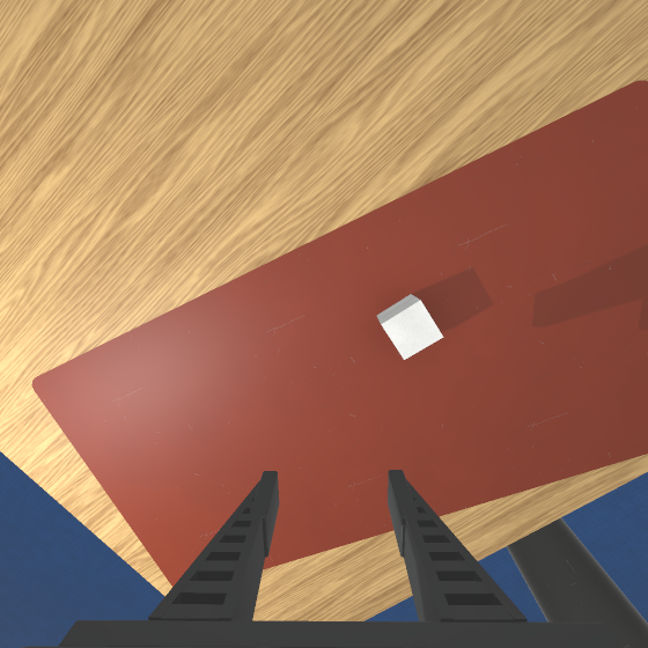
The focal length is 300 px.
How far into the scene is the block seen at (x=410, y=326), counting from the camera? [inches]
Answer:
7.8
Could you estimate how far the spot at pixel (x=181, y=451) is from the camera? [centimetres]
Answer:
27.0
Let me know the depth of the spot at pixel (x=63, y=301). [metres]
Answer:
0.245
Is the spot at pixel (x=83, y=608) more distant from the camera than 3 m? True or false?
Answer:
False
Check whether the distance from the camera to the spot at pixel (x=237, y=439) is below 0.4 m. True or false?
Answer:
True
